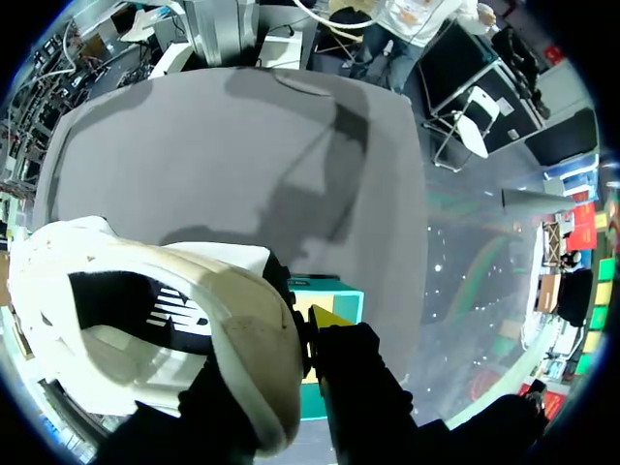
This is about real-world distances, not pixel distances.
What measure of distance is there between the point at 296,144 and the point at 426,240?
45.1 cm

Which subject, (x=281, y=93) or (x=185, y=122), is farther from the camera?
(x=281, y=93)

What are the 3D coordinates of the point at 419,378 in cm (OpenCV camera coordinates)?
(112.9, 141.7, 136.0)

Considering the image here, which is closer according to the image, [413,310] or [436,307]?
[413,310]

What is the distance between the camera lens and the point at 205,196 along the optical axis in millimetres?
435

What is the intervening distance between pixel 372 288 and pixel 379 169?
0.315 metres

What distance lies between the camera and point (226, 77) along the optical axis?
1.525ft

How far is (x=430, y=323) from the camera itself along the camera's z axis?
4.591 feet

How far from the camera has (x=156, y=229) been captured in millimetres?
407

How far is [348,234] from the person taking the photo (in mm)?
481

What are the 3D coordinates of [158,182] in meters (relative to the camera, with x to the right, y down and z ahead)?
(-0.368, -0.125, 0.415)

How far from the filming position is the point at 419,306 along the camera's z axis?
0.502 metres

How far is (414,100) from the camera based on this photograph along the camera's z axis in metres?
1.556

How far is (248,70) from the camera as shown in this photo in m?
0.478

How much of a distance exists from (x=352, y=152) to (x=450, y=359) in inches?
92.41

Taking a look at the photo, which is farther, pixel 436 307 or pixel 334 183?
pixel 436 307

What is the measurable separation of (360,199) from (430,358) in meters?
1.898

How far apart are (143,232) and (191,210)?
0.149 metres

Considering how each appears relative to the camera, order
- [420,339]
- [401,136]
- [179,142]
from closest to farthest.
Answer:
1. [179,142]
2. [401,136]
3. [420,339]

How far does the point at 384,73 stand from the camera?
1.497 metres

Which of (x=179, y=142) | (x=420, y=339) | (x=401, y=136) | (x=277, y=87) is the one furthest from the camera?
(x=420, y=339)

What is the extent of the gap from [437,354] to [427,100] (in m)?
2.506

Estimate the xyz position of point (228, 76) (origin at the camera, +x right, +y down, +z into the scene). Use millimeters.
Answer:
(-232, -481, 466)
